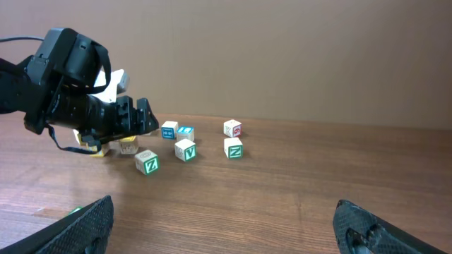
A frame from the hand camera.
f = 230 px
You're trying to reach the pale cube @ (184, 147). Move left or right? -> left
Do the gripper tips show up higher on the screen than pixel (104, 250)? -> yes
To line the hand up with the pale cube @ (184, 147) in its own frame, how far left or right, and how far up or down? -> 77 mm to the left; 148 mm down
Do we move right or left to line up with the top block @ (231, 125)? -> right
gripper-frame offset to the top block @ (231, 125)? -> 14 mm to the right; 146 mm down; 409 mm forward
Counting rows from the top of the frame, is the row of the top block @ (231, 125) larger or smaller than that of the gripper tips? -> smaller
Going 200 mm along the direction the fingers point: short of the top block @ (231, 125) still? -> yes
